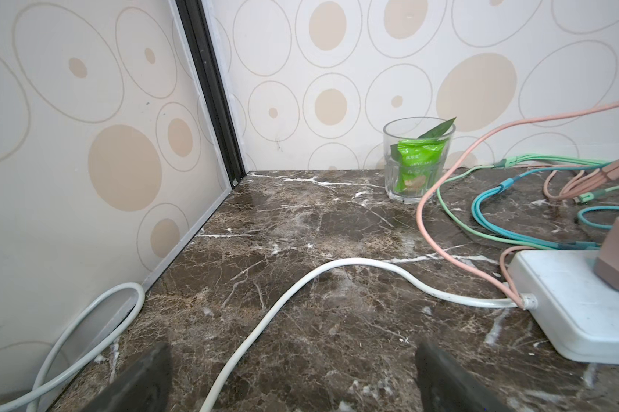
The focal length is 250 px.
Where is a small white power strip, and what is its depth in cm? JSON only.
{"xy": [572, 316], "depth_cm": 16.6}
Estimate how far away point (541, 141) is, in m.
0.392
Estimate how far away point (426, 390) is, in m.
0.087
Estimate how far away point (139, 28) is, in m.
0.336
